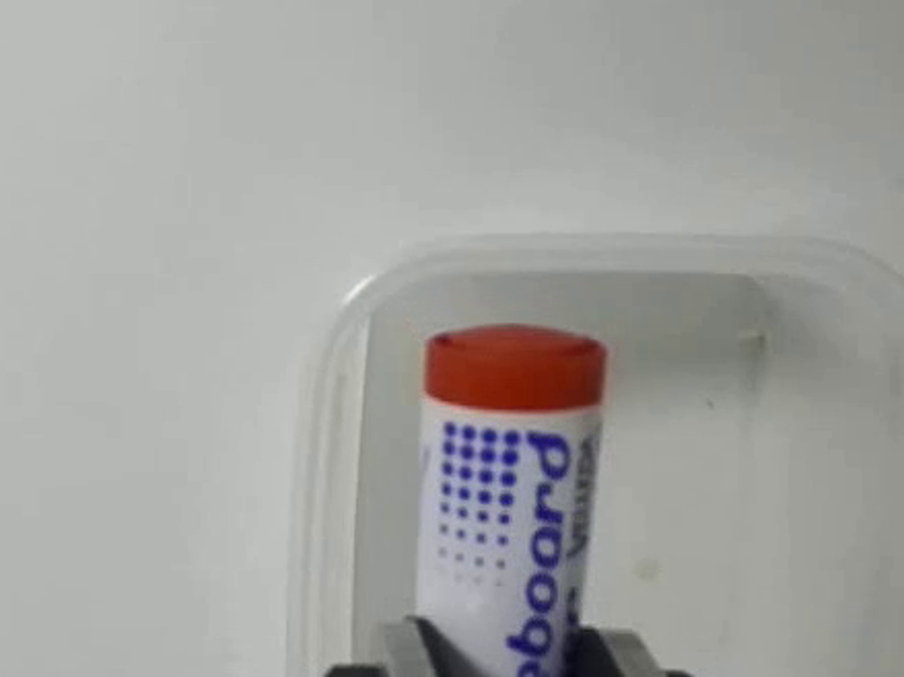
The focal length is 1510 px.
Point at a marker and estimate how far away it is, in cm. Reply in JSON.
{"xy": [513, 375], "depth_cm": 15.9}
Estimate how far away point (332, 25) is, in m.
0.288
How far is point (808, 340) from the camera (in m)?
0.310
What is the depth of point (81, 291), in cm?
30.8
